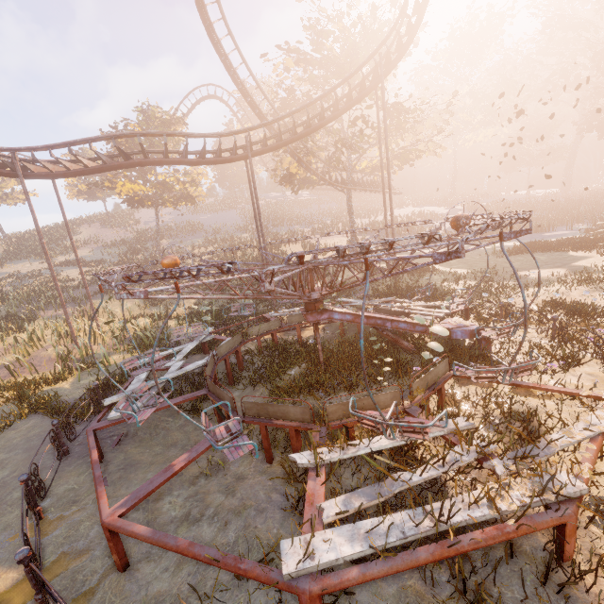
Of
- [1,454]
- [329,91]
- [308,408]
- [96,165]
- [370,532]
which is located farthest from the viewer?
[329,91]

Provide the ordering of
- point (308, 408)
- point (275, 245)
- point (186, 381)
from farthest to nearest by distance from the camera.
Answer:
1. point (275, 245)
2. point (186, 381)
3. point (308, 408)

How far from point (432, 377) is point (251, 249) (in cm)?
3292

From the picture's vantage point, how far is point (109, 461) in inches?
276

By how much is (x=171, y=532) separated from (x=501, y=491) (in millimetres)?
5021

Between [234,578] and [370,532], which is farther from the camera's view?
[234,578]

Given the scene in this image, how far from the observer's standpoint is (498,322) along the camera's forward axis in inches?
442

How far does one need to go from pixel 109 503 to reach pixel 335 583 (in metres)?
4.90

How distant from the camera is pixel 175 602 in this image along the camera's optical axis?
398cm

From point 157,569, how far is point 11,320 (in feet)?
79.0

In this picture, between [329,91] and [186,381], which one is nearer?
[186,381]

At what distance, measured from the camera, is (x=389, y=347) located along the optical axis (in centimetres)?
945

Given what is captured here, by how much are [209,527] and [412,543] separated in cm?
318

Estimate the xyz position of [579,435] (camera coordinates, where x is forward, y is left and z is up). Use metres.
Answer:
(4.54, -4.17, -2.01)

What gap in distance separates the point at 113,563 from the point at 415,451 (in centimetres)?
526

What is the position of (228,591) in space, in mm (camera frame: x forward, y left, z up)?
(3936, 953, -3770)

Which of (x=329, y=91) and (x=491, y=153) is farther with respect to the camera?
(x=491, y=153)

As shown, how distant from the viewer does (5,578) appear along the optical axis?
4.66 meters

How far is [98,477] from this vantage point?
206 inches

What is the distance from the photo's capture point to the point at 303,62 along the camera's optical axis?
920 inches

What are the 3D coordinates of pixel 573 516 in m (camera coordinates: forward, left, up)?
(3.52, -3.16, -2.50)

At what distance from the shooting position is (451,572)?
363 centimetres

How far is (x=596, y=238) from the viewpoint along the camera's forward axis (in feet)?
68.8
